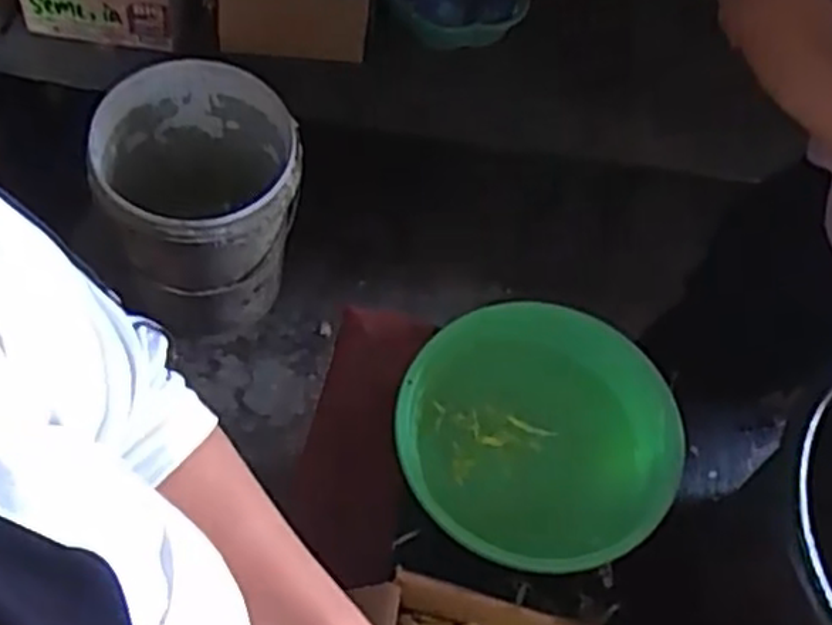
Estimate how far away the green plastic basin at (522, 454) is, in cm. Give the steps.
Edges: (394, 438), (684, 438)
Physical span ≈ 25.0 cm
Span in the image = 684 - 394 = 290 px
Focal length ≈ 920 px
Distance from the camera = focal length · physical span / span in the image = 920 · 25.0 / 290 = 79.3 cm
